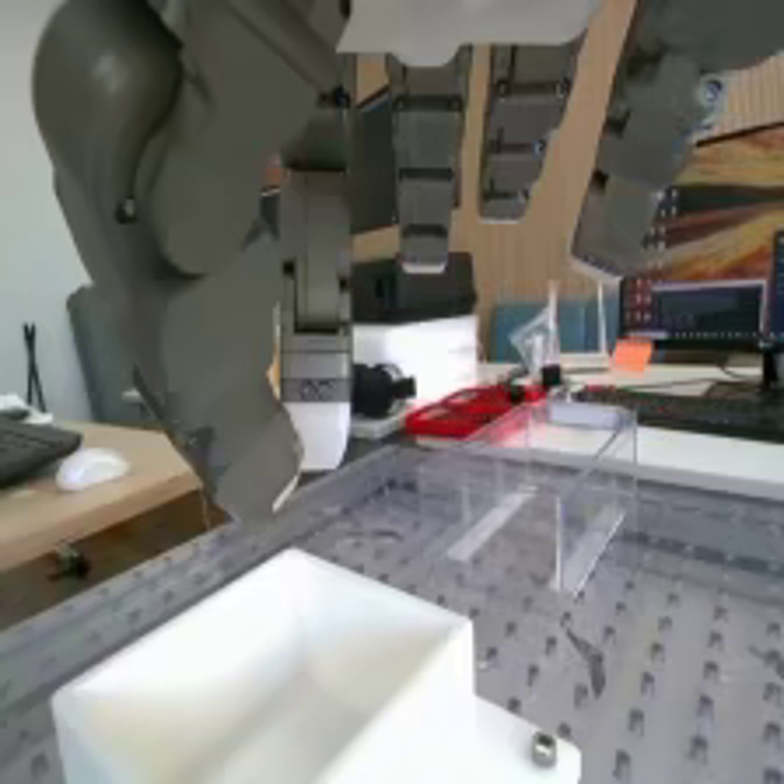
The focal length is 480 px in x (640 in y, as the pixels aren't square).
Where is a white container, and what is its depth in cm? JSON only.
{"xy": [302, 666], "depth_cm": 22.1}
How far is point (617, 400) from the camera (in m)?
0.962
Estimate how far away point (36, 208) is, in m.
2.859
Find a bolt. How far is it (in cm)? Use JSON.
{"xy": [544, 747], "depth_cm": 19.9}
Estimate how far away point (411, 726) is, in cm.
14.9
